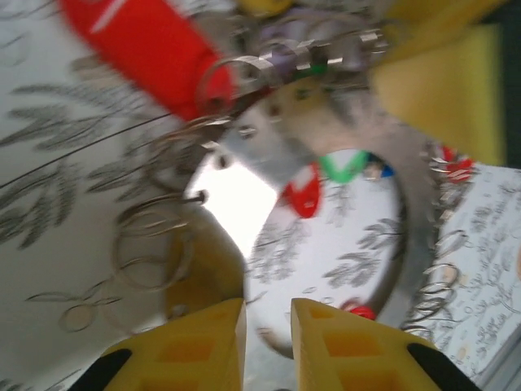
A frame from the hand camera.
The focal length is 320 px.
If I exchange the positions of the red tag at (x=303, y=195) and the red-headed key at (x=142, y=37), which way does the red tag at (x=303, y=195) travel in this photo, left or right? left
Nudging the red-headed key at (x=142, y=37) so it sits nearer the image's vertical centre line means moving it which way, left or right? right
